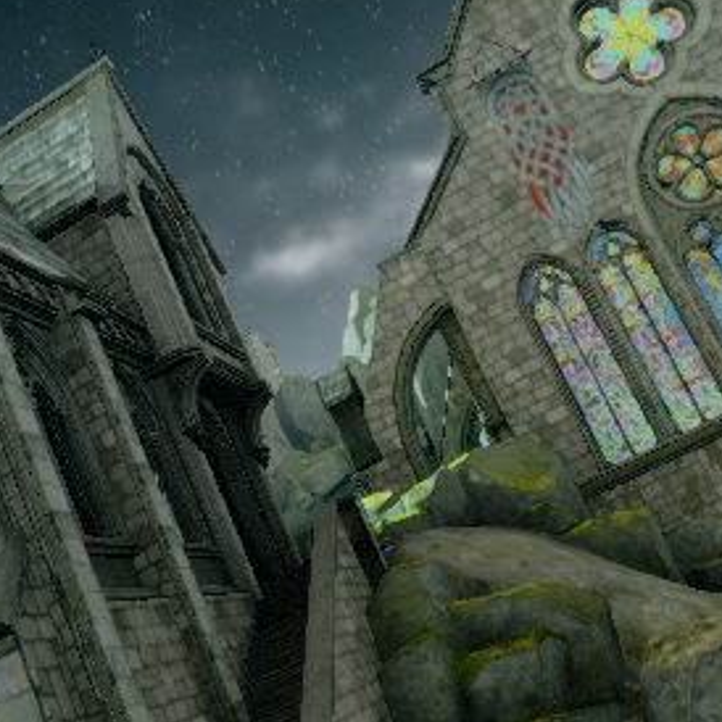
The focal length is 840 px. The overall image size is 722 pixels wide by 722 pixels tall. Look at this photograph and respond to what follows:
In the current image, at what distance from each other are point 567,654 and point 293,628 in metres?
5.33

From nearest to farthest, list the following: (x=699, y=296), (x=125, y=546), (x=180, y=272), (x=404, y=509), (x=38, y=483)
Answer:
(x=38, y=483) < (x=125, y=546) < (x=404, y=509) < (x=180, y=272) < (x=699, y=296)

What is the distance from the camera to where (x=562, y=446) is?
25338 mm

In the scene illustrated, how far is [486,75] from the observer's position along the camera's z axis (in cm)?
2894

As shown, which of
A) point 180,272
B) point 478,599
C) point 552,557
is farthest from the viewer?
point 180,272

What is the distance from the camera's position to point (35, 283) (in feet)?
52.7

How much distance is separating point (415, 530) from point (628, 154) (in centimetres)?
1373

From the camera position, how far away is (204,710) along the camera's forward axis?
13544 mm

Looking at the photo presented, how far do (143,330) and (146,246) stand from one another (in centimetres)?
213

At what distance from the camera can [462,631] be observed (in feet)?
52.3

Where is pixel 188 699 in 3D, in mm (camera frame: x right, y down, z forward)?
(-2882, 5657, 13269)

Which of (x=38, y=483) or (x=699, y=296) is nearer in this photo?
(x=38, y=483)

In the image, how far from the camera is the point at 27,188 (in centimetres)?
2253

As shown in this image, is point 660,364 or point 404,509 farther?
point 660,364

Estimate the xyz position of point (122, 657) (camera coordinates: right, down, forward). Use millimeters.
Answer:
(-3398, 4238, 11439)

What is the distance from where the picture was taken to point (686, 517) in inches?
931

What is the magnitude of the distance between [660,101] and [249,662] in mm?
20745

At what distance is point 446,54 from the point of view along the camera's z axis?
29.2 meters

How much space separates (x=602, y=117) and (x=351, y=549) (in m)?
16.6

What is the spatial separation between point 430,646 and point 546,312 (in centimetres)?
2549

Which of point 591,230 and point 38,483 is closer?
point 38,483

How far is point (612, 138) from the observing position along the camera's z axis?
27.3 m

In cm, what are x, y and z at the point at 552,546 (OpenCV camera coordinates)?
(447, 441, 1924)
